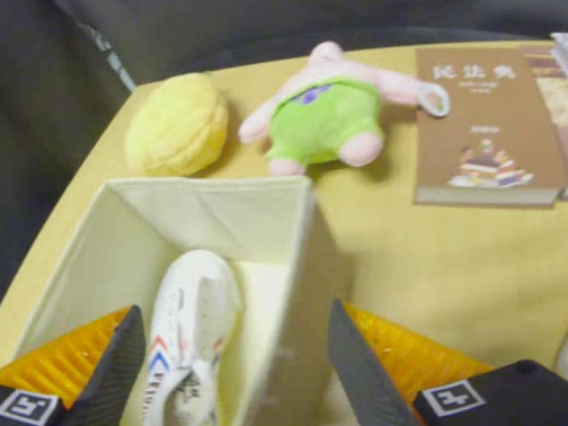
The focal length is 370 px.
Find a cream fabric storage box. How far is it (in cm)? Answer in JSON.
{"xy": [156, 218], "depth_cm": 34.3}
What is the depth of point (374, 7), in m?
0.622
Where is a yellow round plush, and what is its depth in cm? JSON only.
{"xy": [176, 136], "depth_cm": 48.8}
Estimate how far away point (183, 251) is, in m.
0.402
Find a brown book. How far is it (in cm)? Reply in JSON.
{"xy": [491, 161], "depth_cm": 31.8}
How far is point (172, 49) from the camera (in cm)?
83.9
